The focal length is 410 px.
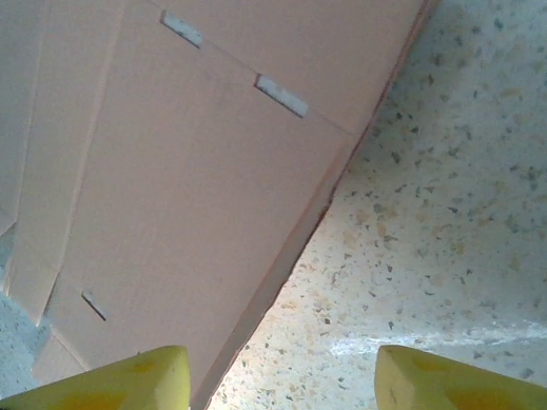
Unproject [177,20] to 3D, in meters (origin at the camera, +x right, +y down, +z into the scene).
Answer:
(-0.033, -0.064, 0.143)

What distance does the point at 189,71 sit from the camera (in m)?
0.15

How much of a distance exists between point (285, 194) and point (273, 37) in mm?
49

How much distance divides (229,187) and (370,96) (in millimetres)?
59

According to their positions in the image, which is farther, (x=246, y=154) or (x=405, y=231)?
(x=246, y=154)

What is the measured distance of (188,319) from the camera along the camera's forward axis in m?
0.18

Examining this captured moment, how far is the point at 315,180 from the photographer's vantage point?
0.428 feet

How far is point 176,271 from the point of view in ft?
0.57

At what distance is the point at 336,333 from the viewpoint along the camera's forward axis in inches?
5.49

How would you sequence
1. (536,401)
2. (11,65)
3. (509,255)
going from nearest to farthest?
1. (536,401)
2. (509,255)
3. (11,65)

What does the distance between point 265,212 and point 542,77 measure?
0.09 metres

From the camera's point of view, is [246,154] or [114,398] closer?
[114,398]

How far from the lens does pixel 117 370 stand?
77 millimetres

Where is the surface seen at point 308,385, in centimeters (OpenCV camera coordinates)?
(1.3, 6.7, 15.1)

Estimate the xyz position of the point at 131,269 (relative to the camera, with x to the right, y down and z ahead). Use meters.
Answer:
(-0.065, 0.030, 0.189)

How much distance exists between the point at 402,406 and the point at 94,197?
0.16m

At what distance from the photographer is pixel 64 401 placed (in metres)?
0.07

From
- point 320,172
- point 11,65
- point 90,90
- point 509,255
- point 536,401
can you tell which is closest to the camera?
point 536,401

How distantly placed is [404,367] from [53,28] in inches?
7.44

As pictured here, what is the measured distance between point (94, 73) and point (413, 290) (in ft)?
0.49

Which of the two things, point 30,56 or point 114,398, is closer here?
point 114,398

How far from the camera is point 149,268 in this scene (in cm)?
18.2

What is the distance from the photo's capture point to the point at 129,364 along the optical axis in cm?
8.0
